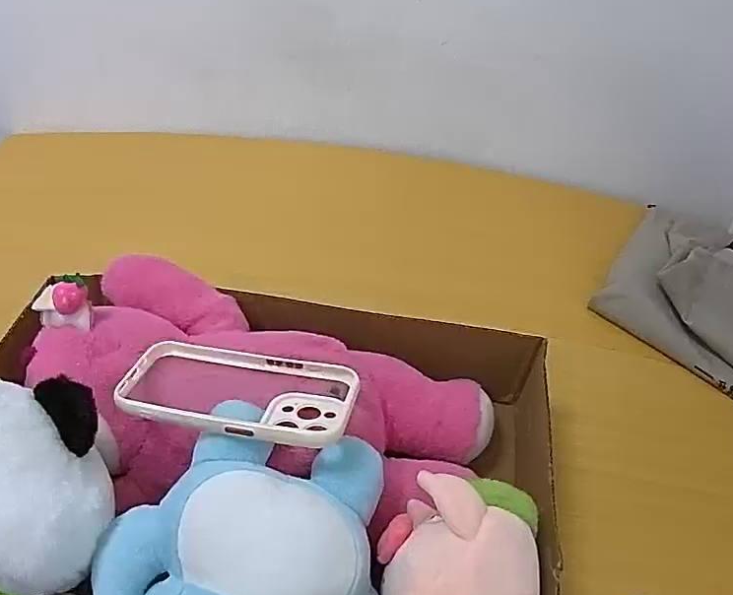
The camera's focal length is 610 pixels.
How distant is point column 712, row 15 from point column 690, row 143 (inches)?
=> Looks like 8.8 inches.
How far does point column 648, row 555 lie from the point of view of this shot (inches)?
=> The camera is 17.2 inches from point column 648, row 555.
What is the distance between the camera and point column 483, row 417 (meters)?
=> Looks like 0.460 meters.
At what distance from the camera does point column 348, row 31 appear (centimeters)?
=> Its depth is about 84.7 centimeters.
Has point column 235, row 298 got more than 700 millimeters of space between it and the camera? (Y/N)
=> N
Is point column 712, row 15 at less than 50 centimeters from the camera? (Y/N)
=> N
